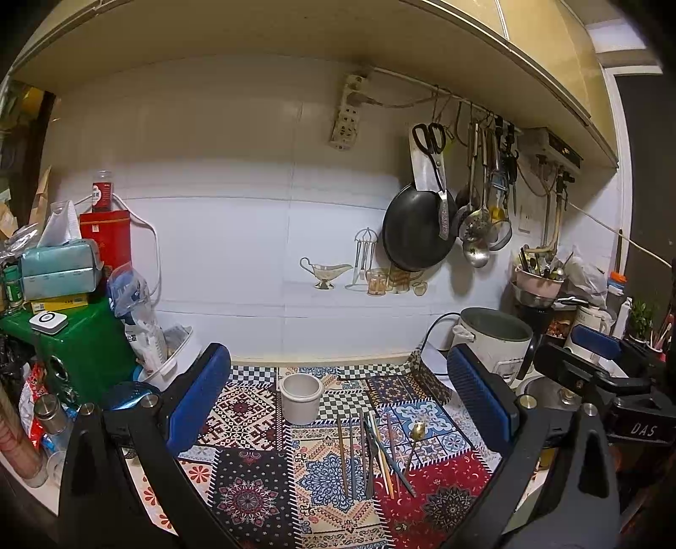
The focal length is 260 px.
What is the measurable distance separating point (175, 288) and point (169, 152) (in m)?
0.332

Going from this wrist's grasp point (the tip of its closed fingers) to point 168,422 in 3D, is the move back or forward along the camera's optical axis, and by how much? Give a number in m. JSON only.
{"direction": "back", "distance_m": 0.073}

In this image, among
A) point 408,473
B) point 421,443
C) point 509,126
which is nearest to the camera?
point 408,473

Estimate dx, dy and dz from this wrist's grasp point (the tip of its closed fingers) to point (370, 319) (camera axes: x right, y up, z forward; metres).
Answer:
(0.087, -0.094, 0.571)

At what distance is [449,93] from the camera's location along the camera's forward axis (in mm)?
501

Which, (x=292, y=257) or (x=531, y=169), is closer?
(x=292, y=257)

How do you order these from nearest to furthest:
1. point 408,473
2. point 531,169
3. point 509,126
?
1. point 408,473
2. point 509,126
3. point 531,169

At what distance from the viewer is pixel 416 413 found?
0.547 m

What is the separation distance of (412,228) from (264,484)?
2.002 feet

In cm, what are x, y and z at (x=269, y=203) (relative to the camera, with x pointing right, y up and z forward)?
(-15.7, 15.6, 56.2)

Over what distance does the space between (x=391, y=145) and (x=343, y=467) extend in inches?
28.34

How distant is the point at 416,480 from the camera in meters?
0.353

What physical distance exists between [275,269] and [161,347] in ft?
1.060

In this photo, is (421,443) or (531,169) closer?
(421,443)

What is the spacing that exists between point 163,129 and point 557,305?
1281 mm

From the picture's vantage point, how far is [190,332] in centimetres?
48.3

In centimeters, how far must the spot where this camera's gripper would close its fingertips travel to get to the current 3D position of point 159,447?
9.8

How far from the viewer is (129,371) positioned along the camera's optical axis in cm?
40.4

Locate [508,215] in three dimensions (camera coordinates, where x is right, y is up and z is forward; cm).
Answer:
(49.7, 16.7, 63.0)

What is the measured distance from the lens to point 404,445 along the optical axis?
0.446 metres

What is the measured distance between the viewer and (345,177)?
58.5 centimetres

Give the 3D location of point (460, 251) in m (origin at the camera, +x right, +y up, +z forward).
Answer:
(0.366, 0.064, 0.720)

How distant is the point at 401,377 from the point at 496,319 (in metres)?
0.359

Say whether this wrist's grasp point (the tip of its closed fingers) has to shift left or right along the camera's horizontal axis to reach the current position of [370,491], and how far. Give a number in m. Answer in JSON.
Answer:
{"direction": "right", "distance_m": 0.056}

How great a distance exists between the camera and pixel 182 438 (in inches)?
2.41

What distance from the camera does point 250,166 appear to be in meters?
0.528

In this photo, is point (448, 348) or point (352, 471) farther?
point (448, 348)
